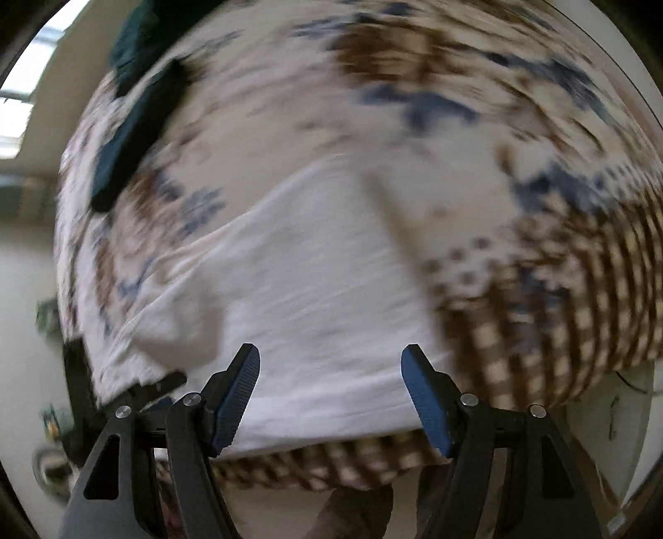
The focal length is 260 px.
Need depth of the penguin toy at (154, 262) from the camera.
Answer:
I can't answer that: there isn't a penguin toy in the photo.
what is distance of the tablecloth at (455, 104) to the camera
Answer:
around 0.163 meters
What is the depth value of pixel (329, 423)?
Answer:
around 0.189 meters
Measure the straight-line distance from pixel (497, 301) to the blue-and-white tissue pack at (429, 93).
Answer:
I can't see the blue-and-white tissue pack here.
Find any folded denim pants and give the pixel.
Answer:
The camera can't see the folded denim pants from here.
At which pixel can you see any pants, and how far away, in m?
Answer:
(315, 282), 0.186 meters
